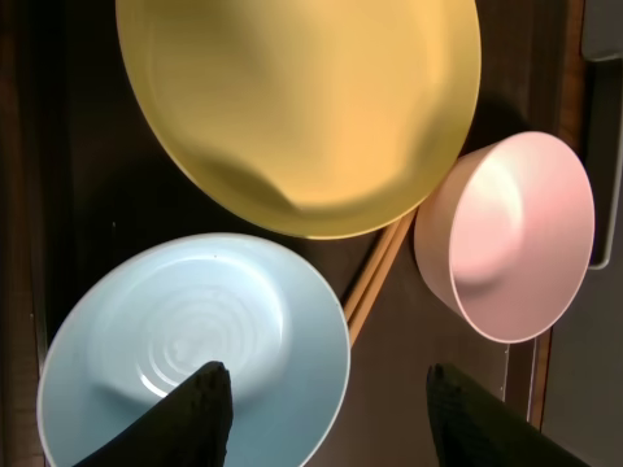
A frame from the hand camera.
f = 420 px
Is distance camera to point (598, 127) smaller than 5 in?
no
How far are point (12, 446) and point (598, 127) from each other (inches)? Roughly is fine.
15 in
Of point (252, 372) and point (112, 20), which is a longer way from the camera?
point (252, 372)
